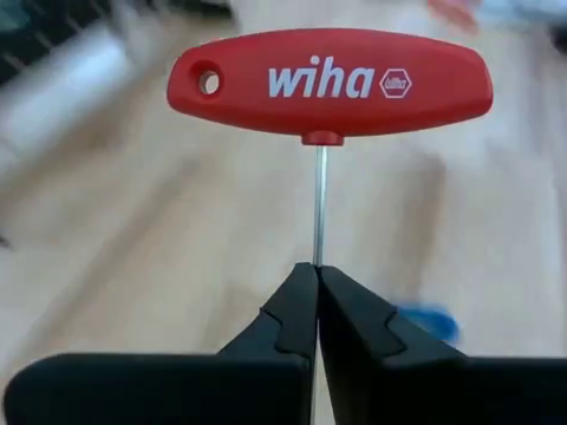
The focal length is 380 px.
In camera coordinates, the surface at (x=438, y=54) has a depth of 8.6 cm.
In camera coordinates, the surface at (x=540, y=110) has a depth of 27.7 cm.
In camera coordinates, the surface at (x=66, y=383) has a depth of 3.5 cm.
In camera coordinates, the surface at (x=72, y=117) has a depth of 24.6 cm.
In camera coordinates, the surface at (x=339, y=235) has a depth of 20.1 cm.
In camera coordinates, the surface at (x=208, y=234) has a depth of 19.7 cm.
